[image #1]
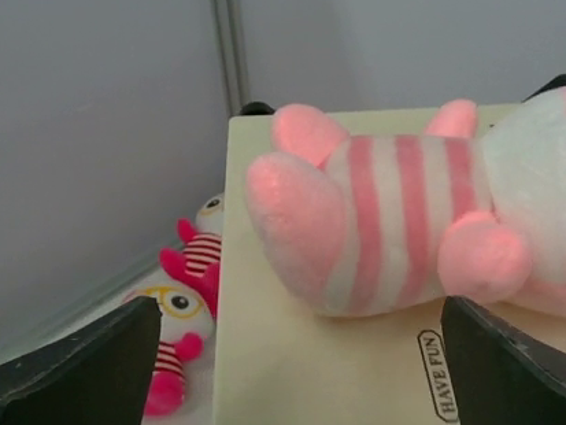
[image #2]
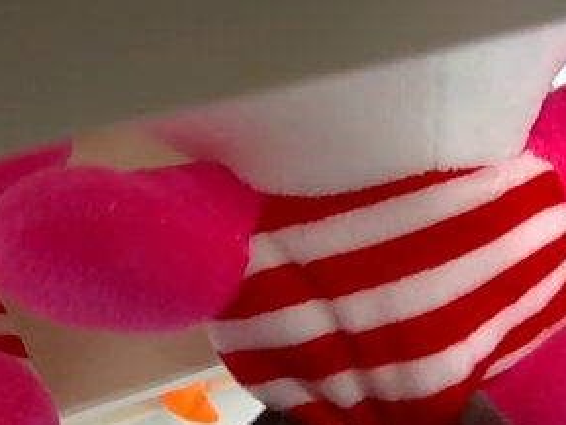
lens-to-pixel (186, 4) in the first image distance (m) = 0.746
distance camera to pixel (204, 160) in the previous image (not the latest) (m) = 0.905
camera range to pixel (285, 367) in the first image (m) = 0.202
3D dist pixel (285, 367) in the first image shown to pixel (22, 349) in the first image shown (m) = 0.688
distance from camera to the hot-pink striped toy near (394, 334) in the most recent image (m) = 0.122
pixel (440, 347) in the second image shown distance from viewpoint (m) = 0.123
